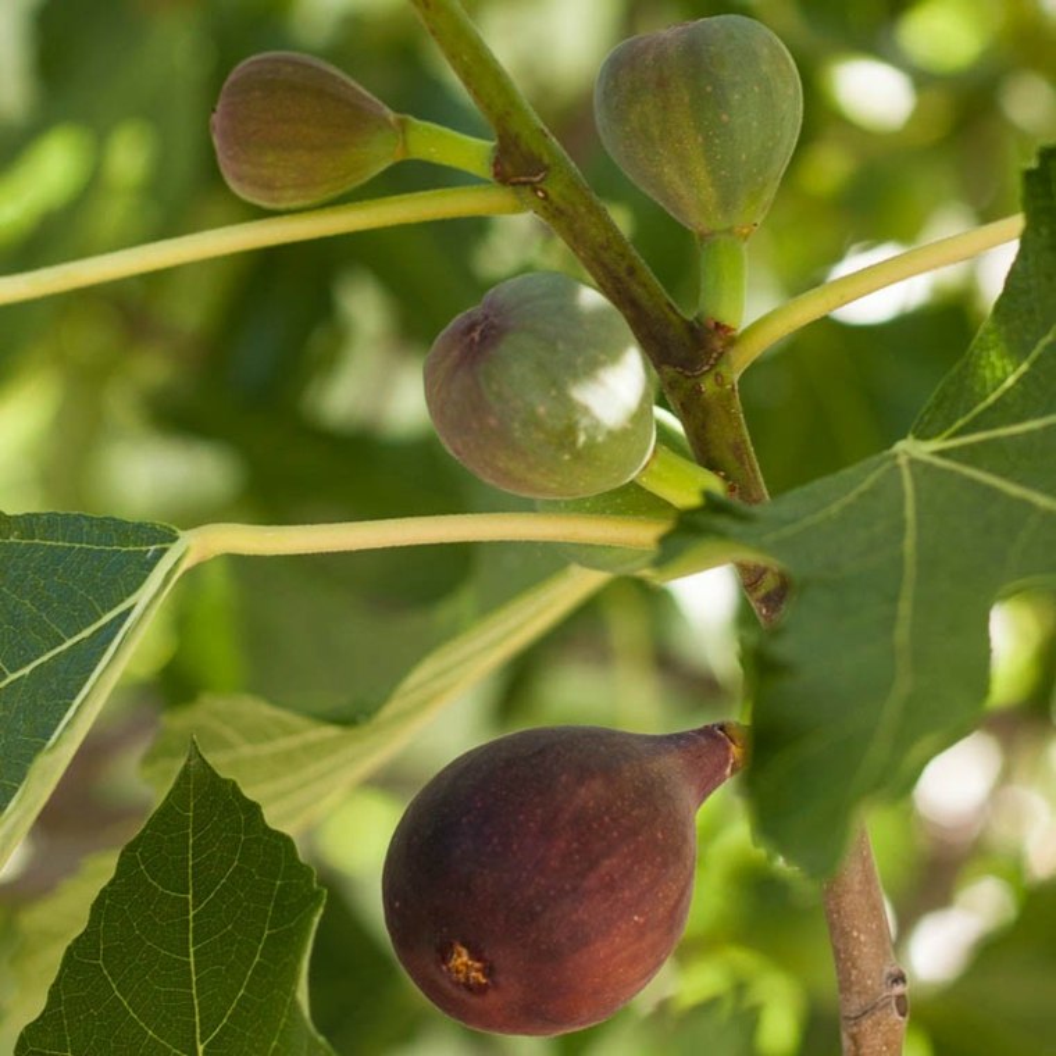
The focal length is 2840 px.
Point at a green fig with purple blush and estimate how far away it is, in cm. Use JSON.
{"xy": [542, 389], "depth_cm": 39.4}
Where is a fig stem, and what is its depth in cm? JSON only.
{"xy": [427, 534], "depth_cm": 42.9}
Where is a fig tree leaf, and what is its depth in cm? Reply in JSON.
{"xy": [353, 752], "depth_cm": 51.5}
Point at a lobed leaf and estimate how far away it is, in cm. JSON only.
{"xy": [903, 571], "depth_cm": 39.0}
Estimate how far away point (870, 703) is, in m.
0.373
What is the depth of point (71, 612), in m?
0.443
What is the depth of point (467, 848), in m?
0.403
